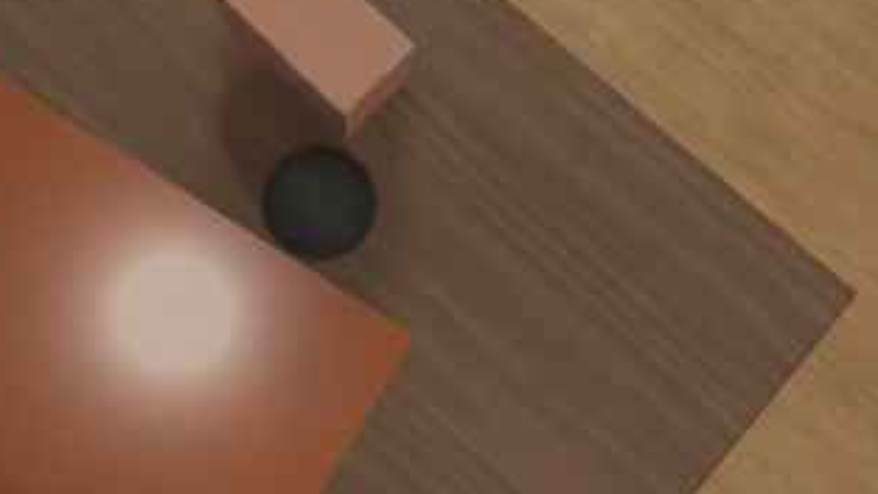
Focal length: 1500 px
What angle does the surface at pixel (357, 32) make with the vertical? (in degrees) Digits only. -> 90
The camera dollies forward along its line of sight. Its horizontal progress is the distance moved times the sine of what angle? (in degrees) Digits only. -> 5
